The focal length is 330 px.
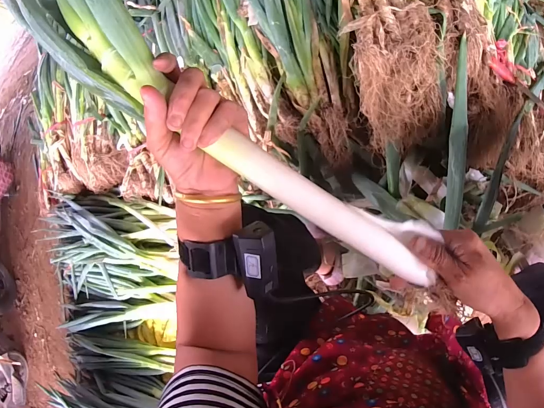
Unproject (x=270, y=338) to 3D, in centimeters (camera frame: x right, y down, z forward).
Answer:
(-0.7, 19.6, 44.8)

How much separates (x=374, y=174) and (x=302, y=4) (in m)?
0.475

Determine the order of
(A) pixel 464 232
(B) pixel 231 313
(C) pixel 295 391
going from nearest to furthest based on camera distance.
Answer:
(A) pixel 464 232
(B) pixel 231 313
(C) pixel 295 391

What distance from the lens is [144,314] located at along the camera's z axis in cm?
105.0

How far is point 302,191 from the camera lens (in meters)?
0.255

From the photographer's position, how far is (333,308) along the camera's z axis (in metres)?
0.551

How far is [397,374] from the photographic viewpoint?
0.336 m

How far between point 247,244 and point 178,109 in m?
0.127

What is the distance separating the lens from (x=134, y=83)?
0.232 m

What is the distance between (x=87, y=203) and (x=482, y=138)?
1.341 metres

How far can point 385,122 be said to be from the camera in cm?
65.2

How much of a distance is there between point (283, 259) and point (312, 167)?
1.262 feet

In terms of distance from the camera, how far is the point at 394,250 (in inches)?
10.33

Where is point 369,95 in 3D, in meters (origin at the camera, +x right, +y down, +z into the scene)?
(0.193, -0.224, 0.620)

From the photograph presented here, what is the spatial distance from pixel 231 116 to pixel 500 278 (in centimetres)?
26.6

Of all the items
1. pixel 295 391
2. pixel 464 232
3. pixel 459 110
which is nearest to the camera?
pixel 464 232

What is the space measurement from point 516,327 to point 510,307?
23 millimetres

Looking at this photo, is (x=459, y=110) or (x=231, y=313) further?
(x=459, y=110)

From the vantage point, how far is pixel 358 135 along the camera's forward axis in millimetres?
785

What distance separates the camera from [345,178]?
79.2cm

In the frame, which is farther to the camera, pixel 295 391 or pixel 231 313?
pixel 295 391

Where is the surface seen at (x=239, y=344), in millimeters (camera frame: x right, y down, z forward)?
(-39, 146, 319)
